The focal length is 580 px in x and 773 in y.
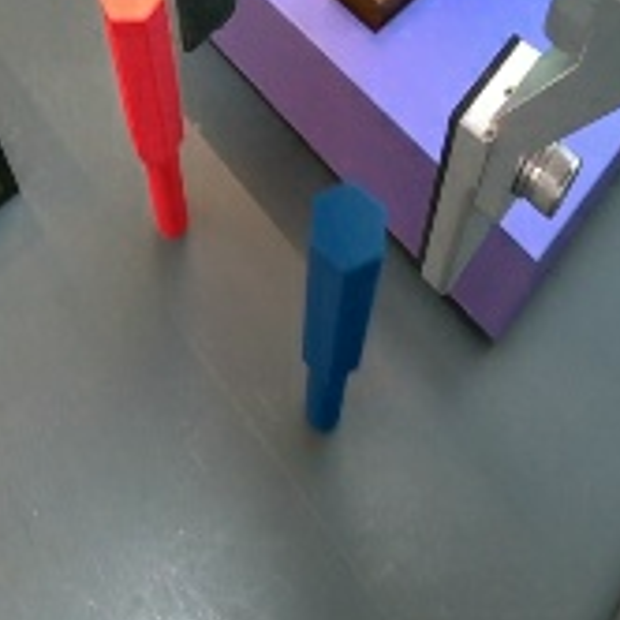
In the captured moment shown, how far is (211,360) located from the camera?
249mm

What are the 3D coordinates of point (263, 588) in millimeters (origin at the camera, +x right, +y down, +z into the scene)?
(-17, 76, 218)

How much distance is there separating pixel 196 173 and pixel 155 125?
7.0 centimetres

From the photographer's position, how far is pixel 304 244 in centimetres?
27.3

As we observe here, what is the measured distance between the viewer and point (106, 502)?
0.738ft

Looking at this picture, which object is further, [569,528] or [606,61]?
[569,528]

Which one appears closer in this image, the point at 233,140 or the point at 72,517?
the point at 72,517

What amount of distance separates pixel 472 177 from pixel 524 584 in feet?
0.510

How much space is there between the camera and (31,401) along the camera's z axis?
0.238 m

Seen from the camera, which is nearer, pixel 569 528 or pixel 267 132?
pixel 569 528

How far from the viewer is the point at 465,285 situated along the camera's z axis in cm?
24.8

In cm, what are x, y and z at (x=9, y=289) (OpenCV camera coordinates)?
(-13.5, -0.7, 25.6)

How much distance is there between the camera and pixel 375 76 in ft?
0.790

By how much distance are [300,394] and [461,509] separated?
0.233 feet

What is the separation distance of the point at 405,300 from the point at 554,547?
0.093m

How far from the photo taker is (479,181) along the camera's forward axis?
4.37 inches

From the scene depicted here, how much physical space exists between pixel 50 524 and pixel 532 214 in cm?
20.1

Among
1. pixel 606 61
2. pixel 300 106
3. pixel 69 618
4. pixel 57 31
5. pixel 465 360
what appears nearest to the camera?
pixel 606 61

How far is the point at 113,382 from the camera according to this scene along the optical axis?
243 mm

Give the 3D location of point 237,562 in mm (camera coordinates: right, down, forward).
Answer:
(-27, 70, 221)

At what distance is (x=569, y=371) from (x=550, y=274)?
1.44 inches

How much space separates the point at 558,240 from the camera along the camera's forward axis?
9.05 inches

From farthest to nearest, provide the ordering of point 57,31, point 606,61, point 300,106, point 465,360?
point 57,31, point 300,106, point 465,360, point 606,61
